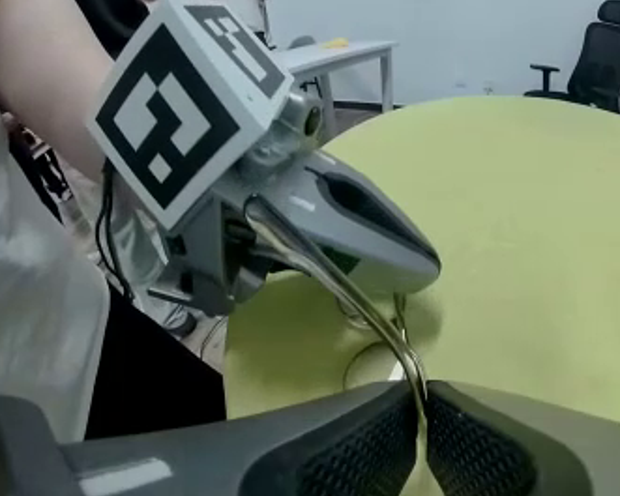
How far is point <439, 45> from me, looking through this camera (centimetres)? about 189.5 centimetres
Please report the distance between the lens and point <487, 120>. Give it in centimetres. about 42.9 centimetres
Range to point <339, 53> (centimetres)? about 116.9 centimetres
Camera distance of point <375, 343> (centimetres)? about 19.0 centimetres
